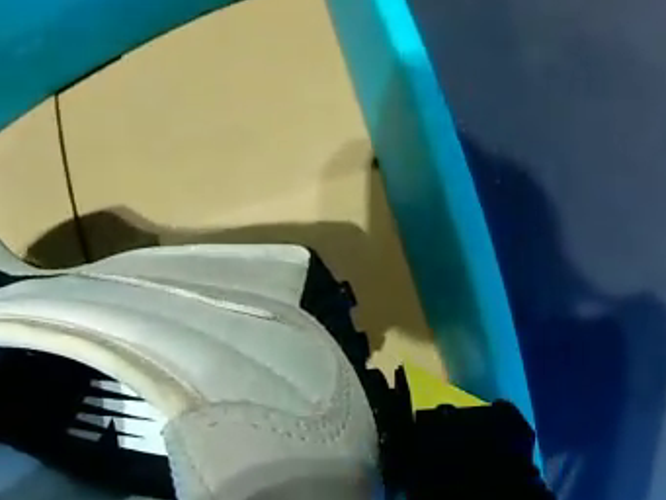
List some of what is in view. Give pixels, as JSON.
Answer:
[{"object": "box wall", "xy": [399, 125]}]

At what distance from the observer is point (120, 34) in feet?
0.706

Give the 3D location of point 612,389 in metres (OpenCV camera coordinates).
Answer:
(0.202, 0.109, 0.240)

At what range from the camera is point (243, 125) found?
23.9 centimetres

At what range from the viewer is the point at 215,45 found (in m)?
0.235

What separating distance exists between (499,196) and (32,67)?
0.318 m

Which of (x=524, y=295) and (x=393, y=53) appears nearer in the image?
(x=393, y=53)

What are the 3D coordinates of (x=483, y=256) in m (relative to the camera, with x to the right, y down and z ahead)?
(0.040, 0.002, 0.105)

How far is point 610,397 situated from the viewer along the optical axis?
0.241 meters

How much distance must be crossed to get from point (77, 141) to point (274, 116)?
5.90 inches

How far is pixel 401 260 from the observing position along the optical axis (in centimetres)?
24.0

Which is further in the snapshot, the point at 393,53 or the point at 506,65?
the point at 506,65

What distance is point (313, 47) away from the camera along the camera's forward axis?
0.231 meters

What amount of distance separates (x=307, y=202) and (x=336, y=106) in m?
0.060

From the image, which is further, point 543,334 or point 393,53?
point 543,334

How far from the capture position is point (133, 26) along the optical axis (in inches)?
8.38

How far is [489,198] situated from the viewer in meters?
0.237

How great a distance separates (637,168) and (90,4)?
1.206 feet
